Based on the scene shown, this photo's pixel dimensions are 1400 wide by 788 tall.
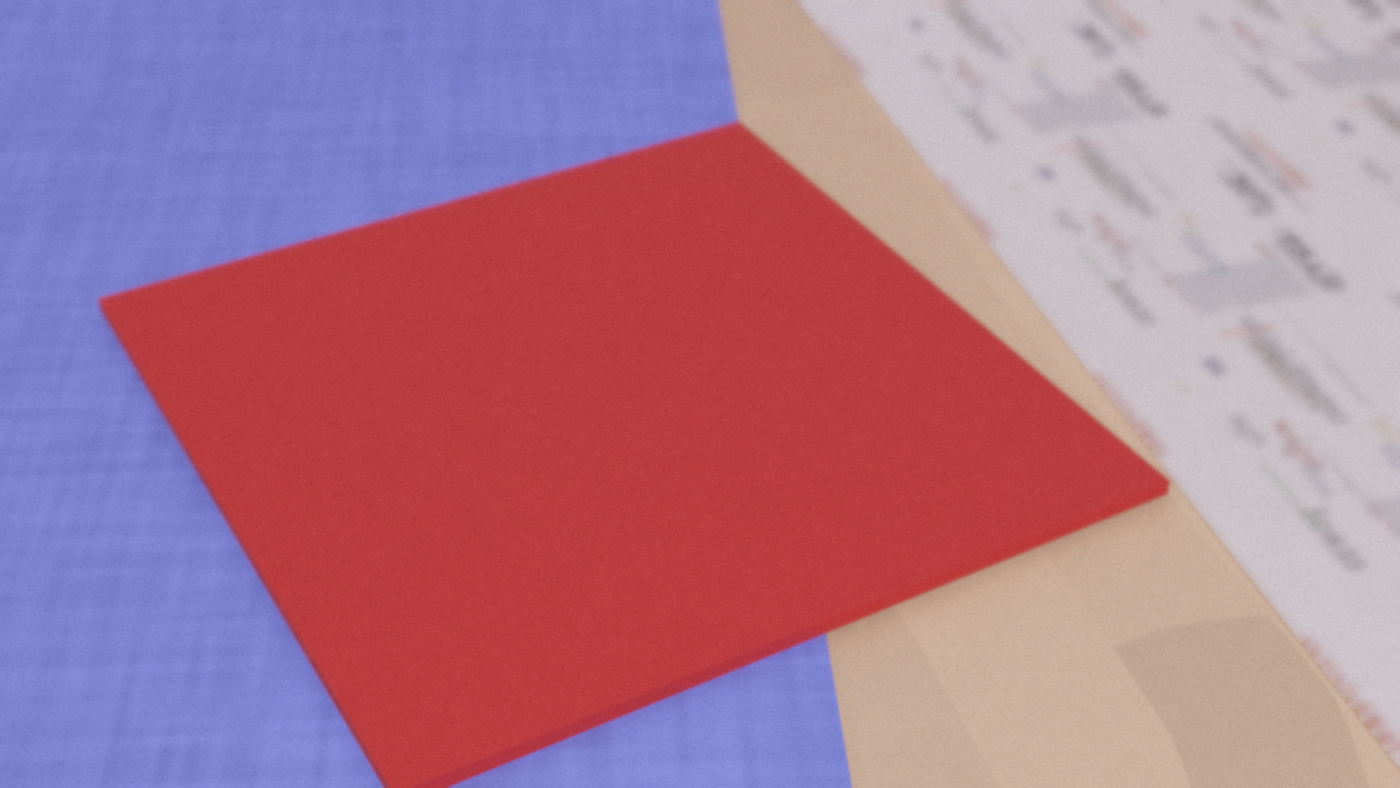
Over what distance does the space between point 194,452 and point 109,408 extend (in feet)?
0.06

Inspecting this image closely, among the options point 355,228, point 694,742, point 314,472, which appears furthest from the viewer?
point 355,228

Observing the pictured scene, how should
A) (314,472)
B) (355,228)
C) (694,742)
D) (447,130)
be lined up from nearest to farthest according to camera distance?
(694,742)
(314,472)
(355,228)
(447,130)

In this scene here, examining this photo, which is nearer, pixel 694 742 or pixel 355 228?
pixel 694 742

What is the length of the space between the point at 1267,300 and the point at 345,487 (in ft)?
4.66

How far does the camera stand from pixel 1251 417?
1450mm

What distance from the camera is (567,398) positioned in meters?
0.26

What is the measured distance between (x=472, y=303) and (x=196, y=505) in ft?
0.17

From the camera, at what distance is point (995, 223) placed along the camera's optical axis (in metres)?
1.66

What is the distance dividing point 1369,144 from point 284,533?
1.68 m

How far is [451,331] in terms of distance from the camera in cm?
26.8

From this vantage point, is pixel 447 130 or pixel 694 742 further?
pixel 447 130

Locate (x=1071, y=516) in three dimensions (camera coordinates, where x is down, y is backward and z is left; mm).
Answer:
(15, -239, -45)

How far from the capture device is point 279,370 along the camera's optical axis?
0.26 metres

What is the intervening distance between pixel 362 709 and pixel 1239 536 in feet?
3.94

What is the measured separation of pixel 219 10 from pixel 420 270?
0.10 meters

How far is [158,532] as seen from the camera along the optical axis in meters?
0.24

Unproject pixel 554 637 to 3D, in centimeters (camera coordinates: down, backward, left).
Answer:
(2.7, -22.1, 1.6)

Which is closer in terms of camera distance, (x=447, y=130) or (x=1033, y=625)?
(x=1033, y=625)

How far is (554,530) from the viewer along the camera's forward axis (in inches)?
9.28

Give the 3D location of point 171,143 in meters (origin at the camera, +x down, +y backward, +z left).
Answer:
(-0.039, -0.312, 0.083)

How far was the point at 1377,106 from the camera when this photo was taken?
5.997ft

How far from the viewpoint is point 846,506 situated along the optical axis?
9.44 inches
